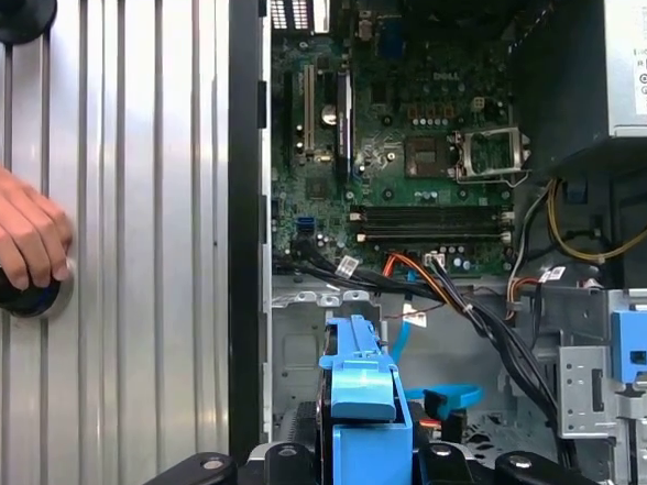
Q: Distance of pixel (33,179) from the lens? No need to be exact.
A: 46 cm
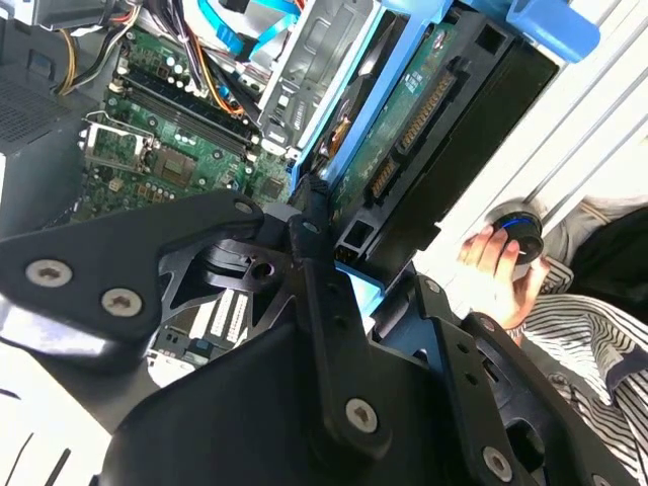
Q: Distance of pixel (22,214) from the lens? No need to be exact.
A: 37 cm
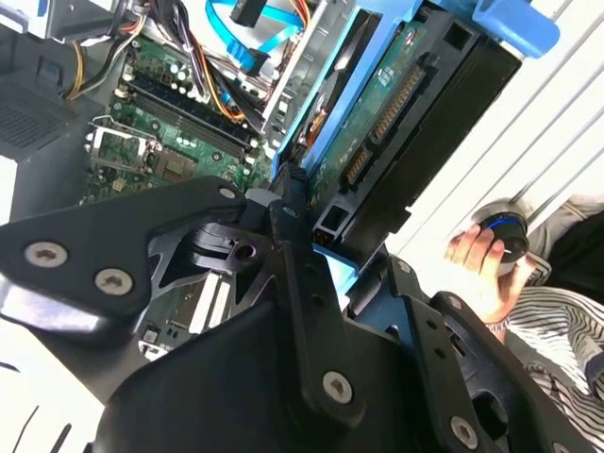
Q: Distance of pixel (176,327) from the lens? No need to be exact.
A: 42 cm
